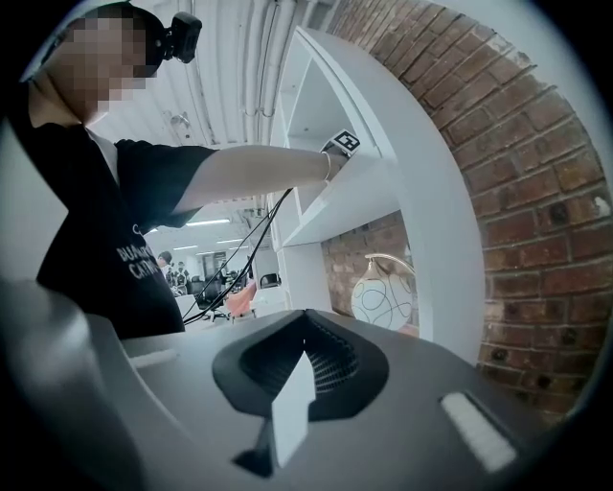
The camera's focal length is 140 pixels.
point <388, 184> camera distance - 191 millimeters
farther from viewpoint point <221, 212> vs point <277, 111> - point <221, 212>
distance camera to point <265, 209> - 3444 millimeters
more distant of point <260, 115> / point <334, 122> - point <260, 115>
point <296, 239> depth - 570 millimeters
